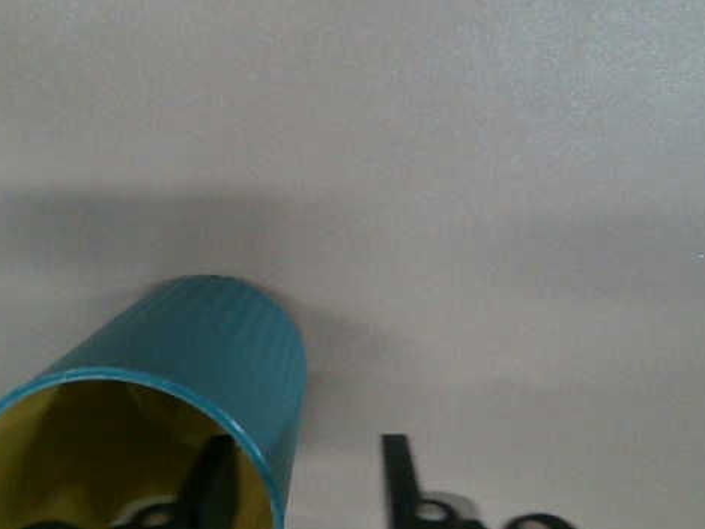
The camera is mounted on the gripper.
**Question:** Quick one: depth of the spot at (421, 143) in centimeters?
**Answer:** The camera is 20.7 cm from the spot at (421, 143).

**Question:** In the actual world, the spot at (393, 148) is how far from the spot at (617, 193) in centimeters?
**Answer:** It comes to 8.3 cm.

**Question:** Along the viewing direction, how far away is the spot at (546, 200) in centimeters?
**Answer:** Depth: 21.2 cm.

